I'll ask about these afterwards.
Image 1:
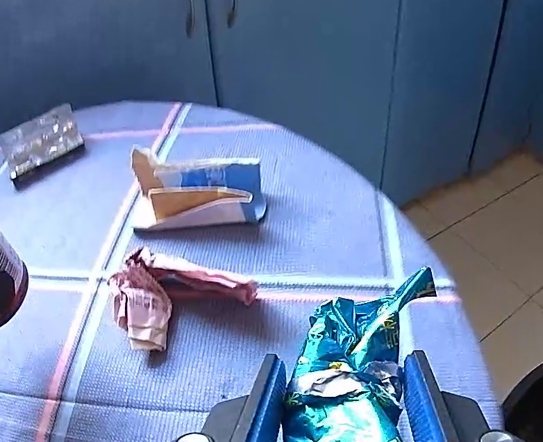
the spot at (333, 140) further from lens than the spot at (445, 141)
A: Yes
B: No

B

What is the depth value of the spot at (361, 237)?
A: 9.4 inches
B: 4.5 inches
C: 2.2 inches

A

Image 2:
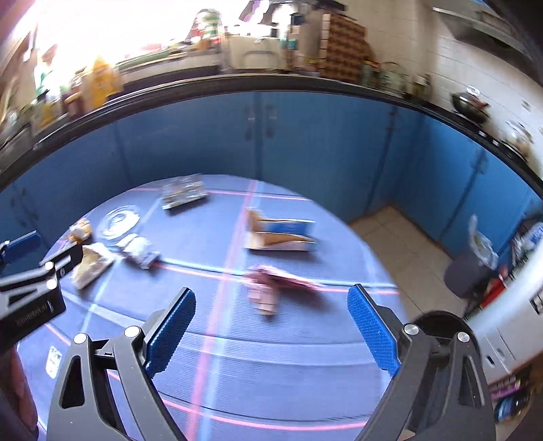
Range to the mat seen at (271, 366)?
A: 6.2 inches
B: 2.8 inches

A

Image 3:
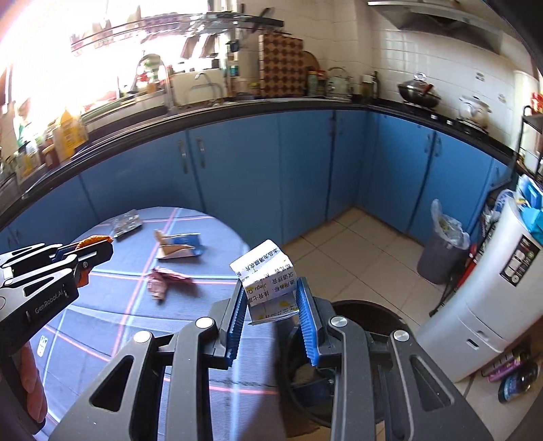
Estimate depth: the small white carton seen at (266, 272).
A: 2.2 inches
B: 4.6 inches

B

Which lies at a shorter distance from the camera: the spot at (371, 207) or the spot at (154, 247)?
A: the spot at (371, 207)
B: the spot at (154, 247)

B

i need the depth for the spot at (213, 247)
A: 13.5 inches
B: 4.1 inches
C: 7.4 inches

A

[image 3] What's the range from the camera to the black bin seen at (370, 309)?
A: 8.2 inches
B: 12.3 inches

B

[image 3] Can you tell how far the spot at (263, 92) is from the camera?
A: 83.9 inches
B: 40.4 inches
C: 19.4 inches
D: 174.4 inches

B

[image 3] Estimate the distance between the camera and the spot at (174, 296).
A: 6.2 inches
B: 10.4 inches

B

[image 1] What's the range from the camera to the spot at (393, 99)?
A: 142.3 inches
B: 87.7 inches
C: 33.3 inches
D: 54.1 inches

C

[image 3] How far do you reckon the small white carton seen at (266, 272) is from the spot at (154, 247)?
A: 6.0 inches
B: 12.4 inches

B

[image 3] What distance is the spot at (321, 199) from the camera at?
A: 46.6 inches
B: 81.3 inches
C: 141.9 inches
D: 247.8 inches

A

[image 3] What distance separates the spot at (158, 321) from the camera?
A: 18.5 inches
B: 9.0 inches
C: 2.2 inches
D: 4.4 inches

B

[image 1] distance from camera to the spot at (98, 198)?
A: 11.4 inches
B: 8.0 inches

A

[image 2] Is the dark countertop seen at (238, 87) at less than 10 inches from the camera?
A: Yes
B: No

B

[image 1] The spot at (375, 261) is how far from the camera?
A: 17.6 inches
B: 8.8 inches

B

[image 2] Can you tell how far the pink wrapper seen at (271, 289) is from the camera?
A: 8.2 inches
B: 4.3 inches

A

